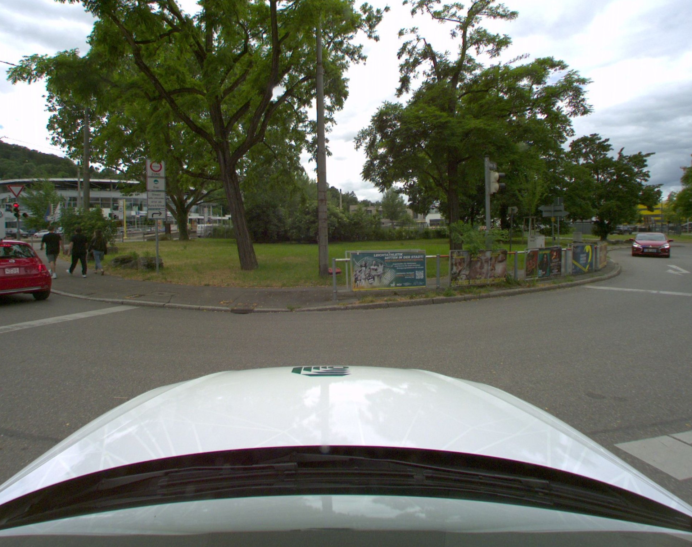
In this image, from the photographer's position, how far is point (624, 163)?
3828 cm

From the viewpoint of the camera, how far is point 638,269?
15270 millimetres

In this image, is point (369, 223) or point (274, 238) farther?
point (369, 223)

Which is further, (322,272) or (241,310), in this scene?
(322,272)

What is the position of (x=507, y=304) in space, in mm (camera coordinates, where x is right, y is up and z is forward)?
(3470, -637, 8124)

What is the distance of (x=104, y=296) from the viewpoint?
870 centimetres

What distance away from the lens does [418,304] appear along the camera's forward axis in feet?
27.3

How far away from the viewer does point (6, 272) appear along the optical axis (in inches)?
283

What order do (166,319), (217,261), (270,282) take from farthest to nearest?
1. (217,261)
2. (270,282)
3. (166,319)

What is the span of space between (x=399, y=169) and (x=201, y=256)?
429 inches

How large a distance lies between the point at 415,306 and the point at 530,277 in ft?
13.7

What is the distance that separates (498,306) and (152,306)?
7.86 metres

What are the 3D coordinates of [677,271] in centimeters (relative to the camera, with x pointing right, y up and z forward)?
(1256, 19, 1464)

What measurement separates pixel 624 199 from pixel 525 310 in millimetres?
39873

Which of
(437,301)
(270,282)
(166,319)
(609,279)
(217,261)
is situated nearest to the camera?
(166,319)

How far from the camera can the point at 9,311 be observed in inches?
278

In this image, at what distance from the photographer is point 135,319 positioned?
22.1 feet

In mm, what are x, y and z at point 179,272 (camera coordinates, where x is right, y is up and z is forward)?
(-5904, 25, 11822)

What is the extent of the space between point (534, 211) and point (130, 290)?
1181 inches

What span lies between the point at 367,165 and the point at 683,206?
55220 millimetres

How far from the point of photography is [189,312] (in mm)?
7543

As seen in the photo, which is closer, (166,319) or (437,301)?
(166,319)

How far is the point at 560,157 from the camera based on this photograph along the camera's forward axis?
31001 millimetres
